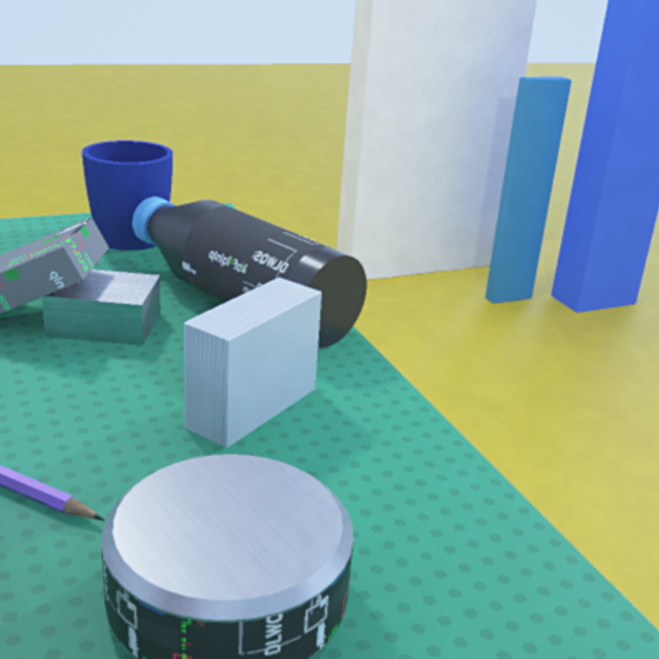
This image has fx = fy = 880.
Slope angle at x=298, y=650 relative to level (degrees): 90°
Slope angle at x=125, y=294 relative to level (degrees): 0°
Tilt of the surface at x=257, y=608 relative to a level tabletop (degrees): 46°
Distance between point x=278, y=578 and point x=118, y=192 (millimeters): 367 mm
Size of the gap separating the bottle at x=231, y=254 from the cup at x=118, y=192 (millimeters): 9 mm
